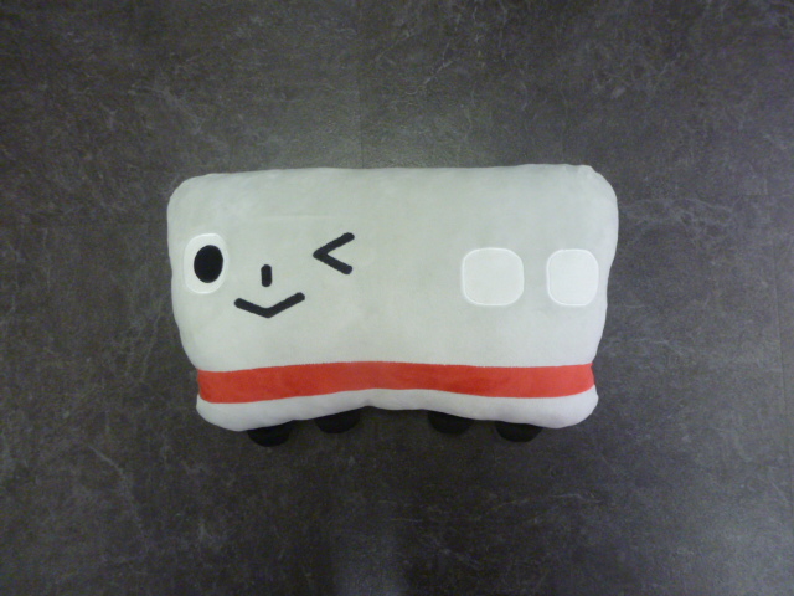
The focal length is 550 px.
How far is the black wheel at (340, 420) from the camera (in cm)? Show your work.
Edges: (315, 424), (360, 413)
Actual size ~ 4.6 cm
Size in the image = sqrt((360 - 315)**2 + (424 - 413)**2) = 46 px
Depth = focal length * actual size / size in the image = 550 * 4.6 / 46 = 55.0 cm
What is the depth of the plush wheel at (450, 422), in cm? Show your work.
Edges: (427, 414), (471, 425)
Actual size ~ 4.5 cm
Size in the image = sqrt((471 - 427)**2 + (425 - 414)**2) = 45 px
Depth = focal length * actual size / size in the image = 550 * 4.5 / 45 = 55.0 cm
